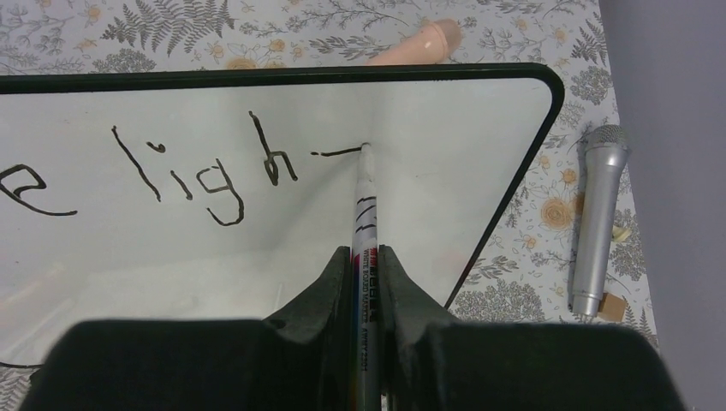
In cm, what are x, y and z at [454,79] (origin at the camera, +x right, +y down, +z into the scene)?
(3.8, -5.7, 16.1)

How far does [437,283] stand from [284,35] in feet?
1.196

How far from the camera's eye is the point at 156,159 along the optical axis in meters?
0.174

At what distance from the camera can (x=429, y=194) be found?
22.1cm

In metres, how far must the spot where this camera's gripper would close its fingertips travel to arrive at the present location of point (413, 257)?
0.135

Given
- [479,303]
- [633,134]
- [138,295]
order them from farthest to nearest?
[633,134] → [479,303] → [138,295]

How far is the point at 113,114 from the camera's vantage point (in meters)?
0.152

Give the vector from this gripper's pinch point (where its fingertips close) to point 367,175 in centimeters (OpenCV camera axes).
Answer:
(0.1, -3.4, 1.8)

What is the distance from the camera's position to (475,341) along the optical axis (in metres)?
0.031

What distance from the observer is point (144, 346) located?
0.031 metres

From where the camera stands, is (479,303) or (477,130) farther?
(479,303)

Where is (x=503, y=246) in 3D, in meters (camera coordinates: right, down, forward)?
(0.165, 0.044, 0.445)

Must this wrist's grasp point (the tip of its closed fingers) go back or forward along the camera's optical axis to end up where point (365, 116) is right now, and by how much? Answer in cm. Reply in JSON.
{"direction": "forward", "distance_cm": 2.1}

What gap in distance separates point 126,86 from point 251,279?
0.165 metres

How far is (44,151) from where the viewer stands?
161mm

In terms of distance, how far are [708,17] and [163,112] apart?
56.9 cm

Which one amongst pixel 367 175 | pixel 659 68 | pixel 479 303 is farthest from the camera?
pixel 659 68

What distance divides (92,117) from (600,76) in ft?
1.928

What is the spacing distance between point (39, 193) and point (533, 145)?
25.3 cm

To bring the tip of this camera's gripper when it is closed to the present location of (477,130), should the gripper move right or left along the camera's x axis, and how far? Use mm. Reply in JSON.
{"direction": "right", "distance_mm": 56}

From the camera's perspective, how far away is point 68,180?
176mm

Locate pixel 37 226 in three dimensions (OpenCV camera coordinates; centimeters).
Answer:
(-17.8, 0.9, 19.8)

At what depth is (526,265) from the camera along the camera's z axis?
44.3 cm

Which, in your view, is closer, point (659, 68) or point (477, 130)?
point (477, 130)

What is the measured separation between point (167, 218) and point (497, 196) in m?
0.196

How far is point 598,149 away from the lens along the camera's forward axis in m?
0.449
